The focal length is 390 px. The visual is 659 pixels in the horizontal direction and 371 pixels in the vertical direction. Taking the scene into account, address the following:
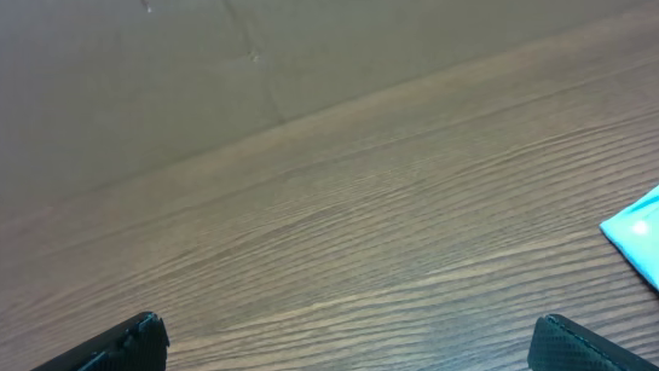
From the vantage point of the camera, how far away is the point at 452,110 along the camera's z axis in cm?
48.8

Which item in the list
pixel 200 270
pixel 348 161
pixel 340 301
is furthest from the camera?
pixel 348 161

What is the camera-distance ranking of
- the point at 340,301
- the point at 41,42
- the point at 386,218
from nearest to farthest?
the point at 340,301, the point at 386,218, the point at 41,42

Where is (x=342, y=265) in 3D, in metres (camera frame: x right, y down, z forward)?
(0.012, 0.070, 0.342)

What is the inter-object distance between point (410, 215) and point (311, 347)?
14.8cm

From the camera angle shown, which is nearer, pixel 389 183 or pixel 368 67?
pixel 389 183

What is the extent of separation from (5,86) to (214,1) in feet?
1.095

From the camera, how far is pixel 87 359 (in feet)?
0.230

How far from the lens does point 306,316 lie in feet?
1.026

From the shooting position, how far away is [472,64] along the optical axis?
0.574 m

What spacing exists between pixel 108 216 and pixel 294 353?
43.4 centimetres

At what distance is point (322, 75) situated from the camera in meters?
0.596

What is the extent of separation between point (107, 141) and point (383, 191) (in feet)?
1.589

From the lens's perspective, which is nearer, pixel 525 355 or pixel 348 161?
pixel 525 355

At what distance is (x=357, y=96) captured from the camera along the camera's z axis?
2.024 ft

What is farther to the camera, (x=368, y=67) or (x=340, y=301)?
(x=368, y=67)

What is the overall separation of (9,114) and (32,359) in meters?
0.402

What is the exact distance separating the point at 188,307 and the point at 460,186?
28.1cm

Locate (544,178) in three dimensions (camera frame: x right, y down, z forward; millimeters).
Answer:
(191, -6, 338)

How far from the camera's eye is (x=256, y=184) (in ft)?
1.679

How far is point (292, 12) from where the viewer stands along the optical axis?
542 millimetres

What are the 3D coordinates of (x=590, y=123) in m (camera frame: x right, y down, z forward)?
(0.258, -0.061, 0.373)

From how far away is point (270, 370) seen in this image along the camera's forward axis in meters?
0.285
